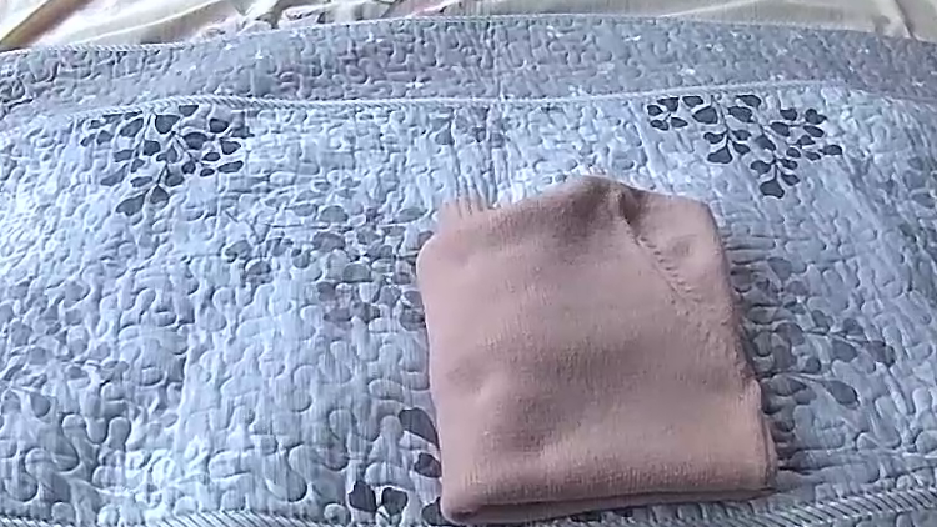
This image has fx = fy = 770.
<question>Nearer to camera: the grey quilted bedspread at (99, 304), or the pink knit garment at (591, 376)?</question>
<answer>The pink knit garment is closest.</answer>
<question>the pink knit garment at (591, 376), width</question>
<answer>Just about 21.6 centimetres.</answer>
